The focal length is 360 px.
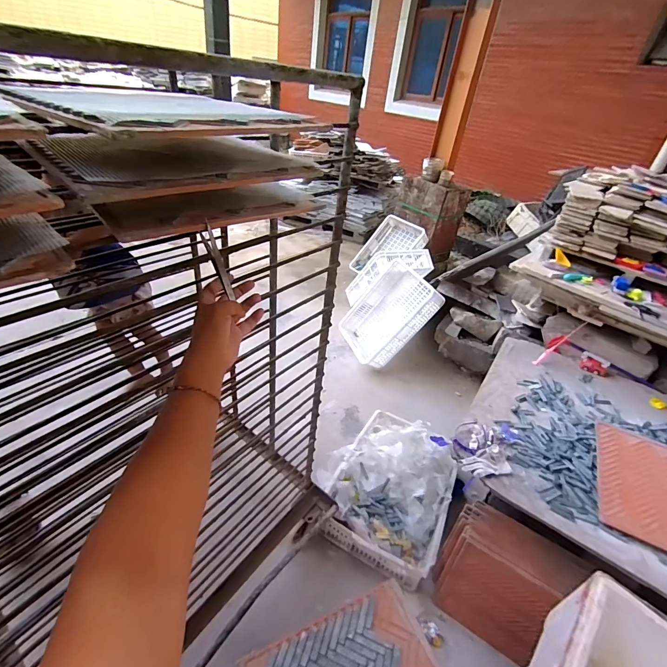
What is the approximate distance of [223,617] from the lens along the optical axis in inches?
40.75

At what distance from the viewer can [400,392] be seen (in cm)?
214.1

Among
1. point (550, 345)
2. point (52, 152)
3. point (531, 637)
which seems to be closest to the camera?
point (52, 152)

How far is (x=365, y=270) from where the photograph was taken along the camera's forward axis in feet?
8.107

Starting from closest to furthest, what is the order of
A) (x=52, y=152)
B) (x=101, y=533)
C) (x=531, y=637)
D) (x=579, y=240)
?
(x=101, y=533)
(x=52, y=152)
(x=531, y=637)
(x=579, y=240)

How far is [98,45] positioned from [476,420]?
133.1 centimetres

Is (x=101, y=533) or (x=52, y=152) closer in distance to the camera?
(x=101, y=533)

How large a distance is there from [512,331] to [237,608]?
1650 millimetres

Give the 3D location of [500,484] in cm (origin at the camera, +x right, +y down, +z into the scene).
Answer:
(49.1, 44.2, 107.1)

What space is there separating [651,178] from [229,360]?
191.6 centimetres

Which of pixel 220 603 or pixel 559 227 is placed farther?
pixel 559 227

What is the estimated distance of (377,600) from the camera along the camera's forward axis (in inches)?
31.78

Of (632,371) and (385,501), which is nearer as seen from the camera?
(385,501)

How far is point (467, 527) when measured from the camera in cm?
114.2

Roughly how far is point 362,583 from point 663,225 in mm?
1706

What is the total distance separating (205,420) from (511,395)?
4.345ft

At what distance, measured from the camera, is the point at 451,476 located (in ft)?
4.744

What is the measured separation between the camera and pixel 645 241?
1.377 metres

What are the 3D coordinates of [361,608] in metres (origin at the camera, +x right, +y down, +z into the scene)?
(0.061, 0.590, 0.791)

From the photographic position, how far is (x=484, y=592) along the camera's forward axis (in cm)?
109.9

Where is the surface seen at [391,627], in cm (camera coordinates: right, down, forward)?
(11.9, 60.4, 76.1)

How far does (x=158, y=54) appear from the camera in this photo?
343 mm

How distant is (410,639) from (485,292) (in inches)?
65.04
